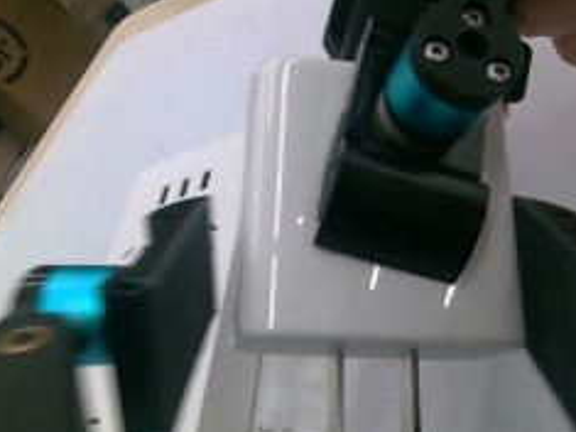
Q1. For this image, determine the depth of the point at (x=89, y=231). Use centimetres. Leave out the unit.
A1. 37.1

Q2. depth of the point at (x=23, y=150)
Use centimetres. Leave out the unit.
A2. 265.3

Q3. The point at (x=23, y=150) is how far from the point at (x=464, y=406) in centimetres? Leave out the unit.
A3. 285.1

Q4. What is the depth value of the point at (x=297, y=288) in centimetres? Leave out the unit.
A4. 8.4

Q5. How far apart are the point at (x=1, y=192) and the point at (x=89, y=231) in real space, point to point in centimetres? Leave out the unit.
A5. 249.4

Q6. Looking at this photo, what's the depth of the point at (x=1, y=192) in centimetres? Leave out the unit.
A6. 255.0

